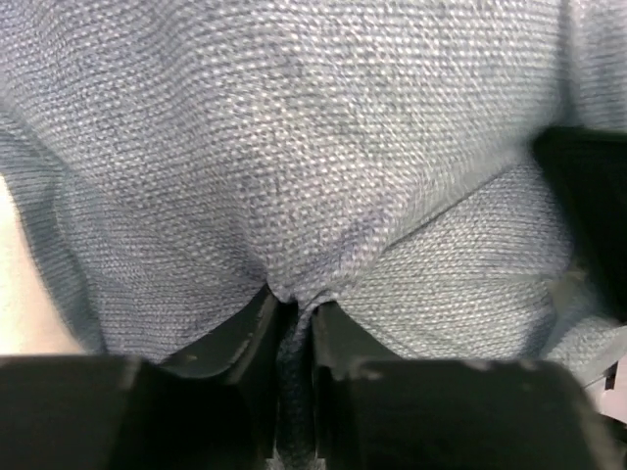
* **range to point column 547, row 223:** 14.8 cm
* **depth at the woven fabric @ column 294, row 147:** 11.3 cm
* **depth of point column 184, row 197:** 12.9 cm
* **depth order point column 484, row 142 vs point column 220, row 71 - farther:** point column 484, row 142
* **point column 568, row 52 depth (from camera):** 13.5 cm
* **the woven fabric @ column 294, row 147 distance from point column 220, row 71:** 3.0 cm
